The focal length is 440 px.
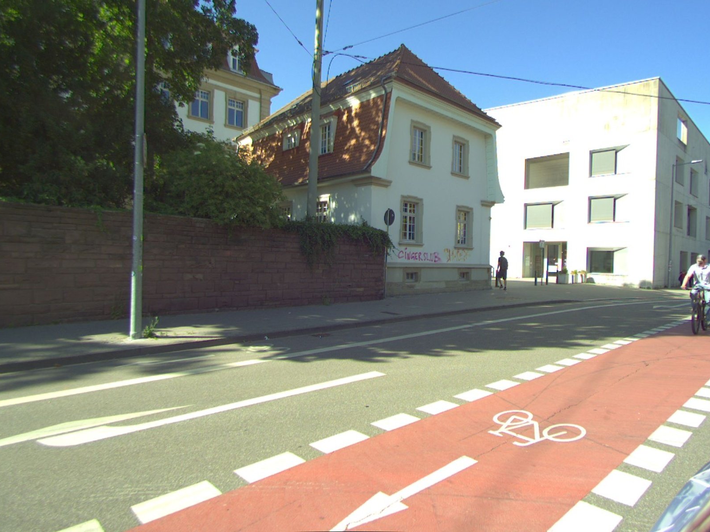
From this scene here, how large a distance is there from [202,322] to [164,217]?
270cm

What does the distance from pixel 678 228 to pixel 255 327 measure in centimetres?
3519

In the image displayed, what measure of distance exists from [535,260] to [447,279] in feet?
68.1

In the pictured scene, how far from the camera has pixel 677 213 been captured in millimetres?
32746

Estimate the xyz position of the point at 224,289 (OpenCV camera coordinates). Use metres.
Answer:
(-3.44, 0.59, 11.56)

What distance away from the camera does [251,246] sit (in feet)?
39.7

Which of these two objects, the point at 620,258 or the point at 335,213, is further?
the point at 620,258

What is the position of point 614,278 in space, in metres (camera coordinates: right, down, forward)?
(18.26, 0.86, 31.17)

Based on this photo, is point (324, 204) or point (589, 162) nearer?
point (324, 204)

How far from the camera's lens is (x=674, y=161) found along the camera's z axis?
31.8m

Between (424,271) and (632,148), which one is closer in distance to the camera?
(424,271)

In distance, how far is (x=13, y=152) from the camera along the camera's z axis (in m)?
9.81

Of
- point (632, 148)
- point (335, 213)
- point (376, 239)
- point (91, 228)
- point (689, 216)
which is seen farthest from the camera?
point (689, 216)

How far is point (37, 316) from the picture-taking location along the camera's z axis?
8825mm

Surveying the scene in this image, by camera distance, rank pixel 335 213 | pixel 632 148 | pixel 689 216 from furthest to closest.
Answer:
pixel 689 216 → pixel 632 148 → pixel 335 213

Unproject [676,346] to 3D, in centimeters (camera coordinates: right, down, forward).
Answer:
(604, 146, 837)

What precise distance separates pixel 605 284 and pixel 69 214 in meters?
29.9

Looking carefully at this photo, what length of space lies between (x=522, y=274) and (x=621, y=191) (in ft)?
30.6

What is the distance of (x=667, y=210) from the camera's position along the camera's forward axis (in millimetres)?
30643

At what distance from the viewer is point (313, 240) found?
1342cm

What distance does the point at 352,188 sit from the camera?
17317 mm

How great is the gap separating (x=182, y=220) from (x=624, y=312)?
13.6 metres

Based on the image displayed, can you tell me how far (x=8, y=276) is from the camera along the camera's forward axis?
27.8ft
